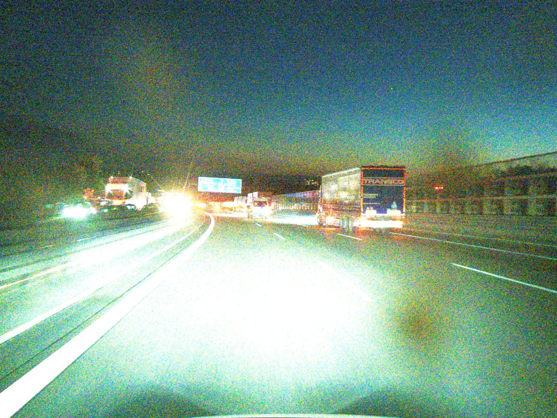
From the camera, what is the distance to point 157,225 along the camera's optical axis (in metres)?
20.6

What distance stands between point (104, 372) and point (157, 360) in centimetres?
56

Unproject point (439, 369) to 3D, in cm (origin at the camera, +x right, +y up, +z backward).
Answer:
(154, -146, -539)

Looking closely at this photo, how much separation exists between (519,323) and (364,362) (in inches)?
120

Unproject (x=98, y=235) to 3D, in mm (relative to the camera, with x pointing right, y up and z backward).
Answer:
(-3807, -541, -11853)

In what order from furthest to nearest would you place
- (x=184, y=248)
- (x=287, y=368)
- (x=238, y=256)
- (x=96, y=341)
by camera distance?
(x=184, y=248)
(x=238, y=256)
(x=96, y=341)
(x=287, y=368)

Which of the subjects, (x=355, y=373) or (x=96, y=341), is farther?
(x=96, y=341)

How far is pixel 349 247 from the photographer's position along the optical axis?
71.1 ft

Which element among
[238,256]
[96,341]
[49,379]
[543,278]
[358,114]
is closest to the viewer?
[49,379]

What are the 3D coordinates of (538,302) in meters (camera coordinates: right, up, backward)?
(4.28, -1.47, -9.33)

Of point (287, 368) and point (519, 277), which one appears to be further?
point (519, 277)

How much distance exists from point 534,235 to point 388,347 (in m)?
24.1

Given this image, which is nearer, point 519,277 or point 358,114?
point 519,277

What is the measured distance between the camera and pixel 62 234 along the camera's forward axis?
9698 mm

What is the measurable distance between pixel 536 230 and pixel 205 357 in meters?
24.0

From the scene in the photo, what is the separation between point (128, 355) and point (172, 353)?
17.5 inches

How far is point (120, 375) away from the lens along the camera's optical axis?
17.0 feet

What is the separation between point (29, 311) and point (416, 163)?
25.8 metres

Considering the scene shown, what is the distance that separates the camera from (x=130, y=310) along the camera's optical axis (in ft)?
27.1

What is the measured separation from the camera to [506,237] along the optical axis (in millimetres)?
29311

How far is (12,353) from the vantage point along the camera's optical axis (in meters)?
5.81

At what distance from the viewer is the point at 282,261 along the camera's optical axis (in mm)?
16087

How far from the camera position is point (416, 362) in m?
5.66
